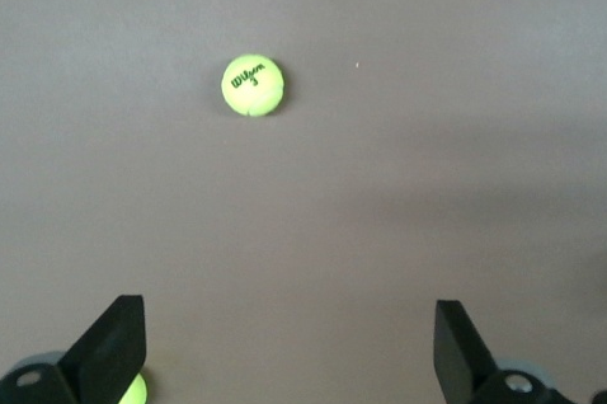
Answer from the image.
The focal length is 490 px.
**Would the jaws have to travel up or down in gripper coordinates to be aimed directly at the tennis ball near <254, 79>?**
It's up.

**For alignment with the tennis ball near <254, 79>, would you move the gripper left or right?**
Left, I think.

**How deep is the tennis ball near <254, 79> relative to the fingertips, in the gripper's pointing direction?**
Close to 0.371 metres.

